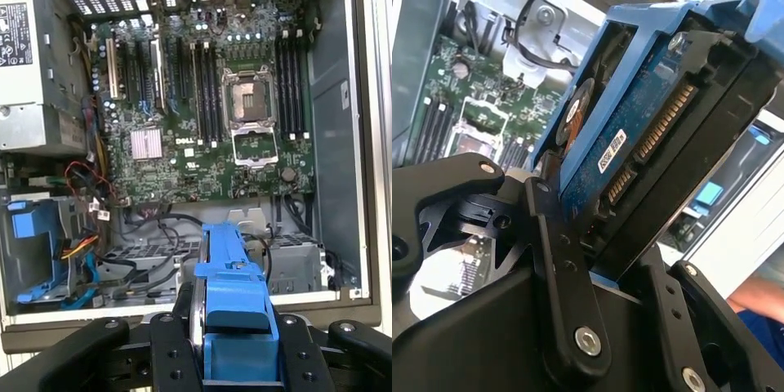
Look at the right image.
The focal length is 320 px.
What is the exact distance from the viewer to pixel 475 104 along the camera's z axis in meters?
0.456

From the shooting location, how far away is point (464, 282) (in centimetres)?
63.7

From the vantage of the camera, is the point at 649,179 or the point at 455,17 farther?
the point at 455,17

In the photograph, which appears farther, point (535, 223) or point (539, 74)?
point (539, 74)

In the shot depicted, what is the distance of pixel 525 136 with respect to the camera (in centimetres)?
48.4

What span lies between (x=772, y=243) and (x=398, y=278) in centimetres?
73.6

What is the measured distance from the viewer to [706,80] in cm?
8.5

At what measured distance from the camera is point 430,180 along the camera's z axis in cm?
8.5

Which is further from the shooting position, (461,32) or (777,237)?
(777,237)

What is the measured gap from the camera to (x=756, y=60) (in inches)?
3.14

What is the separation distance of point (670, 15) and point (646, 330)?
9.5 centimetres

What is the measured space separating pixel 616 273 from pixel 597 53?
115 millimetres

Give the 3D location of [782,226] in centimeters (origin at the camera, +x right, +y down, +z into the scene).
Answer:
(37.5, 5.9, 64.4)

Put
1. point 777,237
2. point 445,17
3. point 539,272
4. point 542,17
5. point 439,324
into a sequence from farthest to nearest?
point 777,237 → point 445,17 → point 542,17 → point 539,272 → point 439,324

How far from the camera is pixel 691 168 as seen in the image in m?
0.093

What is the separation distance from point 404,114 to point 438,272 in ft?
1.138

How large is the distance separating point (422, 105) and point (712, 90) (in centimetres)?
46.5

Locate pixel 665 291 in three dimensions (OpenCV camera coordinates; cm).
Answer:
(2.3, 2.8, 9.7)

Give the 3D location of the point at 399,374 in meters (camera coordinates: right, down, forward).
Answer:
(-0.030, 0.029, 0.050)

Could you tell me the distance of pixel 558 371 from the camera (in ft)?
0.201

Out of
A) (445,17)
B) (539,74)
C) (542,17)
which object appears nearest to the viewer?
(542,17)

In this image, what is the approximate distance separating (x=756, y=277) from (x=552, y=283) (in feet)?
3.141

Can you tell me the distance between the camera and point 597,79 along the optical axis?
0.505 feet
